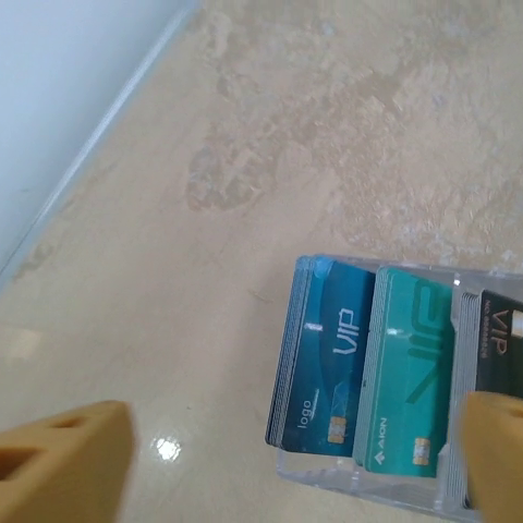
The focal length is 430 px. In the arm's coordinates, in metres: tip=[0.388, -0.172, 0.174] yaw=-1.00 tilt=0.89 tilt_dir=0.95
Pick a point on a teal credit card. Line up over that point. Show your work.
Teal credit card: at (408, 422)
Going straight down, the gripper lands at: (389, 415)
Gap right in the picture ~ 0.006 m
Gap up in the picture ~ -0.003 m
Picture right, in the arm's axes = (cos(yaw), sin(yaw)) = (cos(-1.00), sin(-1.00)) = (0.540, -0.841)
Picture up, in the arm's axes = (-sin(yaw), cos(yaw)) = (0.841, 0.540)
Move = gap right * picture right + gap up * picture up = 0.006 * (0.540, -0.841) + (-0.003) * (0.841, 0.540) = (0.001, -0.007) m
Target = tip + move = (0.388, -0.172) + (0.001, -0.007) = (0.389, -0.179) m
Distance to move = sqrt(0.001**2 + (-0.007)**2) = 0.007 m
Already lined up (within 0.02 m)? 0.007 < 0.02, so yes
